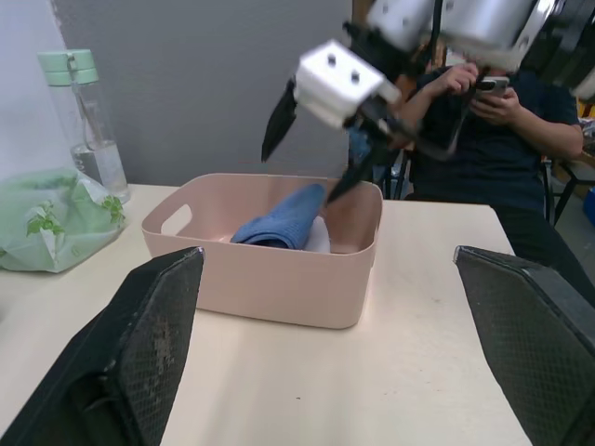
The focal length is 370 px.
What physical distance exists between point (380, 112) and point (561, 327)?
0.723ft

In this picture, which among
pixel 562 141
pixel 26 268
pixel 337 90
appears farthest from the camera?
pixel 562 141

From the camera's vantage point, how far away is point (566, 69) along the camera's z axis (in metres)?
0.262

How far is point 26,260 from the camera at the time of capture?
1.533 feet

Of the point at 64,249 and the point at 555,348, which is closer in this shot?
the point at 555,348

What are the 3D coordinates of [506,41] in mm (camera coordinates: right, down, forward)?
(139, -121, 248)

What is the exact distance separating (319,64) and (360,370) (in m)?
0.253

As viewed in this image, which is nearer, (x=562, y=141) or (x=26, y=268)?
(x=26, y=268)

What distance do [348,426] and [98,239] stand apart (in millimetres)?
427

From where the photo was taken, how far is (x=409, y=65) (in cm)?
29.2

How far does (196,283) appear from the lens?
9.7 cm

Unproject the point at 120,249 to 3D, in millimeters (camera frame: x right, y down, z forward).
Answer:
(-263, 45, 530)

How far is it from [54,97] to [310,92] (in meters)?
0.507

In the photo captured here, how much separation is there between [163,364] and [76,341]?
0.016 meters

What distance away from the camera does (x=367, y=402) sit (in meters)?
0.295

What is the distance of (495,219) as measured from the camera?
1.809 feet

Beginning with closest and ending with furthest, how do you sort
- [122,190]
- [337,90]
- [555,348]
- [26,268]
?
[555,348], [337,90], [26,268], [122,190]

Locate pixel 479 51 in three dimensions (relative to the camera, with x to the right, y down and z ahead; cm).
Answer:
(12.7, -12.0, 26.1)

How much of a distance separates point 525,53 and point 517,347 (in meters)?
0.254

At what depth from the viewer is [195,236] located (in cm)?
50.6

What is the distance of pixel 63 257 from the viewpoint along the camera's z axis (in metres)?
0.476

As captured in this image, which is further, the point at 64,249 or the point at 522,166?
the point at 522,166

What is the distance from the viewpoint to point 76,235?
0.497 metres
